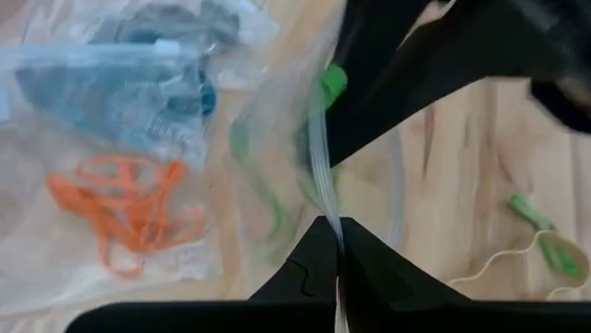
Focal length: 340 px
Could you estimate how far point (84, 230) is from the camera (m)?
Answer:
0.213 m
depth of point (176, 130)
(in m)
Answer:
0.224 m
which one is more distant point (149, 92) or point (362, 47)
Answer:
Point (149, 92)
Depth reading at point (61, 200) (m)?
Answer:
0.217 m
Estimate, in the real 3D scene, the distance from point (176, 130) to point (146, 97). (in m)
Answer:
0.028 m
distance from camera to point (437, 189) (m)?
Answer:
0.285 m
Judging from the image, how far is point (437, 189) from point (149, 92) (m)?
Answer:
0.235 m
